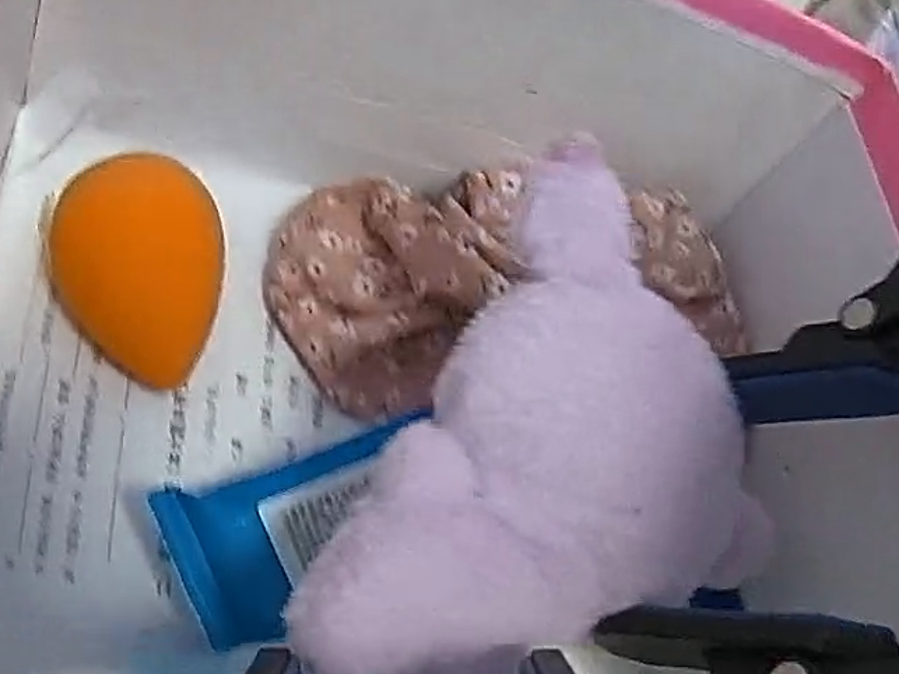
Relative to the photo, should the orange sponge egg be pushed down or up so it arrives at the lilac plush toy?
a: down
b: up
-> a
Which way along the image's horizontal axis does the floral pink cloth located at (397, 283) need to go to meet the orange sponge egg? Pick left or right.
a: right
b: left
-> b
To place the blue tube at the horizontal centre of the image, should we move it left or right?
a: left
b: right
-> b
Which way across the photo must the blue tube be dragged so that it reaches the lilac plush toy? Pick right or left.
a: left
b: right
-> b
To reach the lilac plush toy, which vertical direction in the picture must the floral pink cloth located at (397, 283) travel?
a: down
b: up
-> a
